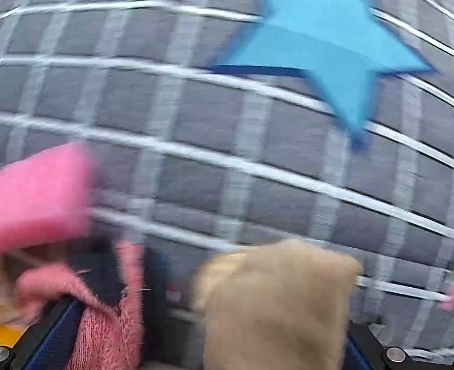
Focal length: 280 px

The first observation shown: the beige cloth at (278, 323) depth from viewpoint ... 76 mm
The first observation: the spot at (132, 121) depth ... 133 mm
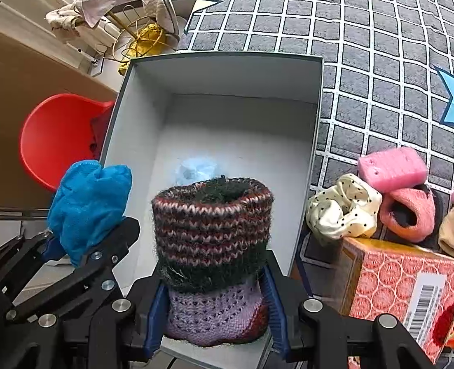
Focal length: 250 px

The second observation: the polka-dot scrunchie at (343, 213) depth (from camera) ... 220 mm
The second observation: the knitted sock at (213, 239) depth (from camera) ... 83 mm
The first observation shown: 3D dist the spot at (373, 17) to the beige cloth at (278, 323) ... 173 mm
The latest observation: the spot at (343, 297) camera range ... 141 mm
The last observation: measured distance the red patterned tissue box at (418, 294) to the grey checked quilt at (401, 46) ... 315 mm
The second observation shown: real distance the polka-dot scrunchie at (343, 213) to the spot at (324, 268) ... 75 mm
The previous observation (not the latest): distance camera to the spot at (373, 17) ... 134 mm
